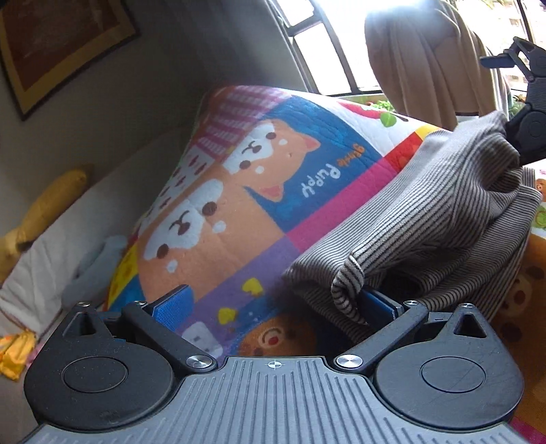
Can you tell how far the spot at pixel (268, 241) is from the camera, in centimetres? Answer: Approx. 30.1 centimetres
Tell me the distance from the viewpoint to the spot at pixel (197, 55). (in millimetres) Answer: Approx. 797 millimetres
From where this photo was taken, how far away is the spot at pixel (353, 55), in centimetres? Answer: Approx. 207.6 centimetres
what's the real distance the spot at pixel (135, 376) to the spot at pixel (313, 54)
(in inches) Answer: Approx. 127.5 inches
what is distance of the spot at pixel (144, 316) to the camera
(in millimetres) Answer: Approx. 83 millimetres
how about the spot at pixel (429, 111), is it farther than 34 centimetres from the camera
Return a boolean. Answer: True
